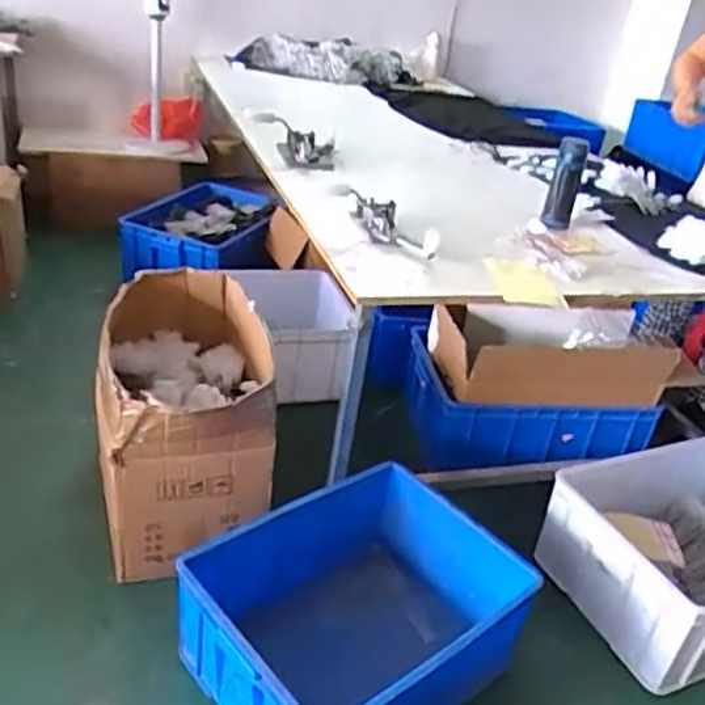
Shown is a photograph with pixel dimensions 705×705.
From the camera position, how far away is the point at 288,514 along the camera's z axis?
4.579ft

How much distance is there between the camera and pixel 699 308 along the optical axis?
2250 millimetres

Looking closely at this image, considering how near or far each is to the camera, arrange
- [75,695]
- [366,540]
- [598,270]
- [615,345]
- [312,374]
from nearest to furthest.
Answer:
[75,695] < [598,270] < [366,540] < [615,345] < [312,374]

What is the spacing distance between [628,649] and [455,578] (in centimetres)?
34.7

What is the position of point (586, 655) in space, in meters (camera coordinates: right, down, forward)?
(0.481, 0.624, 1.505)

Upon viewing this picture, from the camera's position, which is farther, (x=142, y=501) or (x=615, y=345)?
(x=615, y=345)

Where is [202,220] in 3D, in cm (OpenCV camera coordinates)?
(-52.1, -45.7, 254.0)

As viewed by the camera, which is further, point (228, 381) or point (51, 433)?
point (51, 433)

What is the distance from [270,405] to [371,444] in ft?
1.821

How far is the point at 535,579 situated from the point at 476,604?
15.6cm

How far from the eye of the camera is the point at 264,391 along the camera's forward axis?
1.321 metres

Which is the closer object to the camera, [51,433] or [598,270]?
[598,270]

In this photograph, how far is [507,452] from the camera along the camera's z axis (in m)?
1.890

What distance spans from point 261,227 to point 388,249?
1.193m

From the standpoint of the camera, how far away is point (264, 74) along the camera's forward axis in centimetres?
270.2

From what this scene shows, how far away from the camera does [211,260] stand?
238.2 cm

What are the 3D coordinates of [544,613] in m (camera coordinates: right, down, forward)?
(0.426, 0.580, 1.622)

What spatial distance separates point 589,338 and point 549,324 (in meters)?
0.100

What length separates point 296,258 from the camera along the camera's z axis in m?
2.386

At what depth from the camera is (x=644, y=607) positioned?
4.524ft

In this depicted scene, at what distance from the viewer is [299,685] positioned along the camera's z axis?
4.801ft

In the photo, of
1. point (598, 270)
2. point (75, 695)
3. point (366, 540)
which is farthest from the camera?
point (366, 540)

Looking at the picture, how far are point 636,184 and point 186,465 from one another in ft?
4.461
